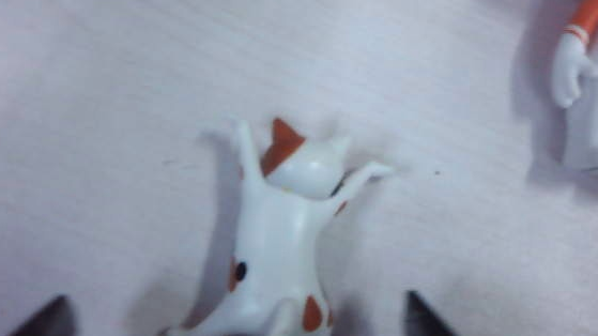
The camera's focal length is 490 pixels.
Q1. How much do the fingers need to go left or right to get in line with the white brown-spotted dog @ (x=281, y=250) in meters? Digits only. Count right as positive.
A1. +0.007

Q2. What's the distance to the white brown-spotted dog @ (x=281, y=250) from the camera position in meters? Digits only.
A2. 0.108

